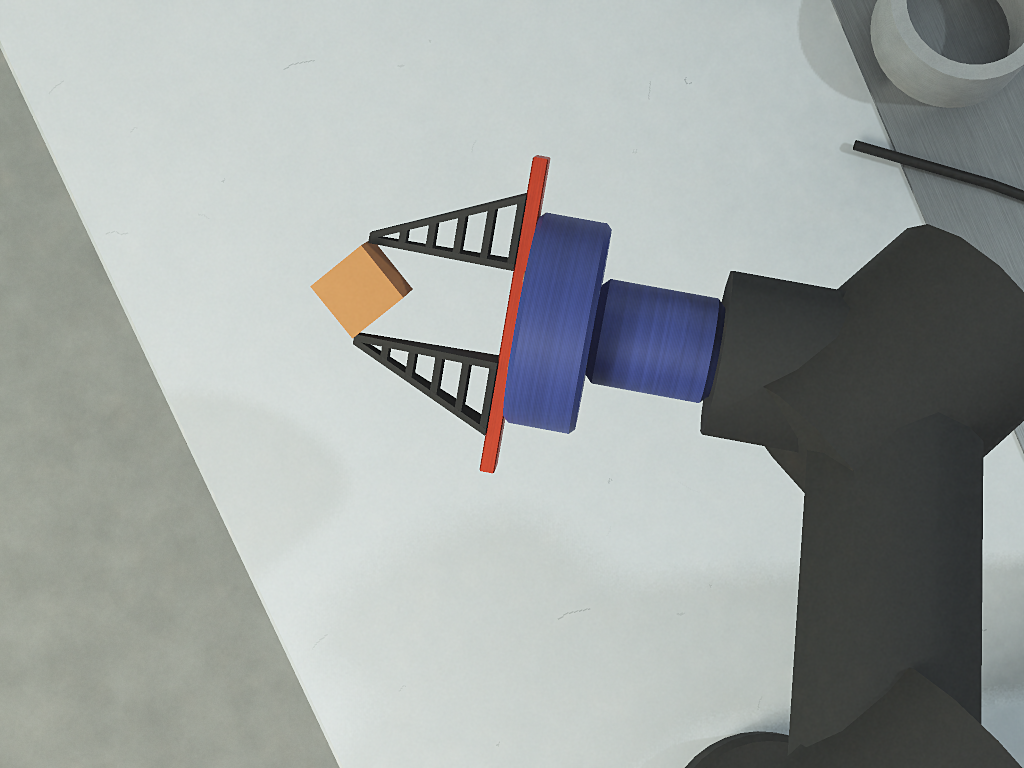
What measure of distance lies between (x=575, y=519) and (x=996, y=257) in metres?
0.294

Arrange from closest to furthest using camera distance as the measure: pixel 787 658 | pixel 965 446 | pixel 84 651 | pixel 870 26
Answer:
1. pixel 965 446
2. pixel 787 658
3. pixel 870 26
4. pixel 84 651

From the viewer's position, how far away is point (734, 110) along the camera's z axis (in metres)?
0.984

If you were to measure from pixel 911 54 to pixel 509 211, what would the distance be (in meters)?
0.248

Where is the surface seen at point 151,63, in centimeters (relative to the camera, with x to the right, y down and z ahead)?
(-21.5, -19.1, 97.8)

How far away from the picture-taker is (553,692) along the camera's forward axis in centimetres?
92.2

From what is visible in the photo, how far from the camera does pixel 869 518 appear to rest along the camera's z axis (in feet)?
1.883

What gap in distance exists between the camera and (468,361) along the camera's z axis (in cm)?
63.7

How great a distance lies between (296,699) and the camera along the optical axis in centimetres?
159.7

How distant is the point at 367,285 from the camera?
629mm

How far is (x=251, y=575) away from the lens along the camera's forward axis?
92.9cm

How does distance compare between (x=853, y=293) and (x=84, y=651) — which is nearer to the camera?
(x=853, y=293)

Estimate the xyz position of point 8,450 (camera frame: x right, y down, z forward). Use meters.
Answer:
(-0.499, 0.066, 1.630)

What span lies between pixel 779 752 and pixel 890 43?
0.412 meters

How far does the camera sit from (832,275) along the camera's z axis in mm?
968

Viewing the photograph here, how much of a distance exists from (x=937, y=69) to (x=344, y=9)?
13.78 inches

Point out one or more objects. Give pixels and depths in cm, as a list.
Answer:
- block (361,288): 63.0 cm

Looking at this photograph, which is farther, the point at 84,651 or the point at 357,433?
the point at 84,651
